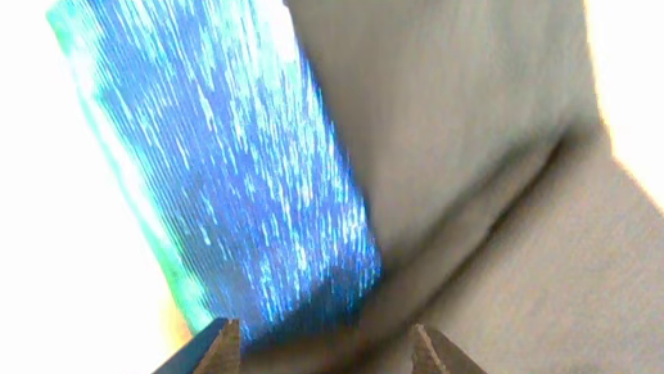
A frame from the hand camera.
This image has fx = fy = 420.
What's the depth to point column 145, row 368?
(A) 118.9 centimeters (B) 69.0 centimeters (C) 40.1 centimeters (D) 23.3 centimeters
(D) 23.3 centimeters
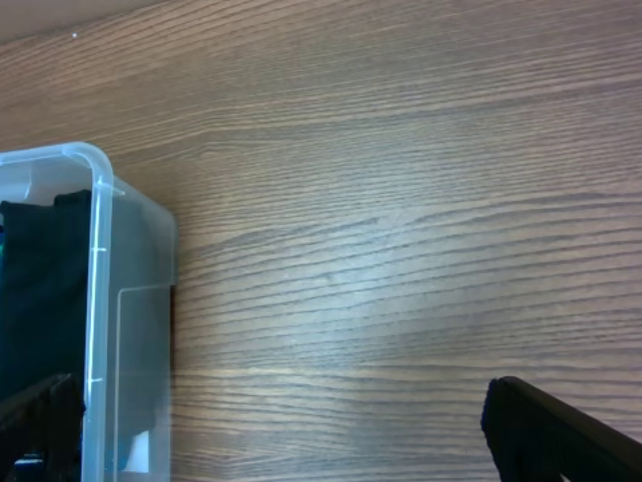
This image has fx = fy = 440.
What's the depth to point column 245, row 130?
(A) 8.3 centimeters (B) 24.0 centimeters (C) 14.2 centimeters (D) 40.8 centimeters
(D) 40.8 centimeters
